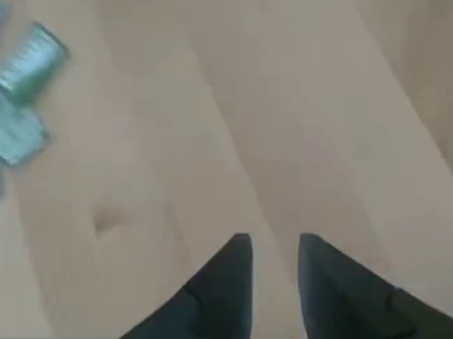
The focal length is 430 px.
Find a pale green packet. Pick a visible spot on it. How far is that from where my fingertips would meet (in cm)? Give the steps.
Where the fingertips would meet: pixel (277, 257), depth ≈ 10.9 cm
Pale green packet: pixel (21, 76), depth ≈ 27.6 cm
Forward = object depth - fingertip depth = 27.6 - 10.9 = 16.7 cm
Right of the fingertips ≈ -15.1 cm
Down from the fingertips ≈ -9.0 cm
Straight-line distance = √(forward² + right² + down²) = √(16.7² + (-15.1)² + (-9.0)²) = 24.2 cm
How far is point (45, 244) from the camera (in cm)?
25.2
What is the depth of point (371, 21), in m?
0.228
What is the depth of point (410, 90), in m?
0.216
